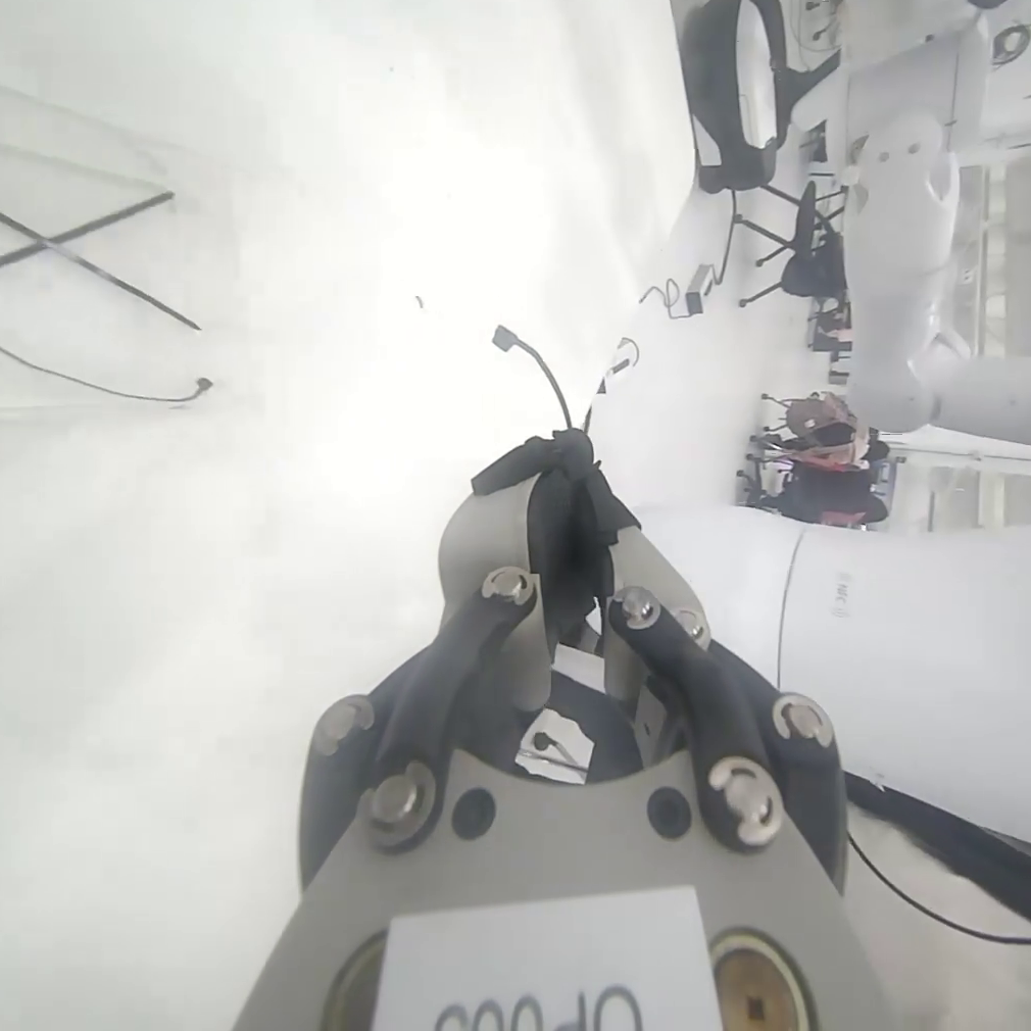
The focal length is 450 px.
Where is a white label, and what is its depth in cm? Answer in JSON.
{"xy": [624, 962], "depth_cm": 4.6}
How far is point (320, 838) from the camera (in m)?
0.061
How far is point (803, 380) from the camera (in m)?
4.414
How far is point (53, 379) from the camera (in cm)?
16.8
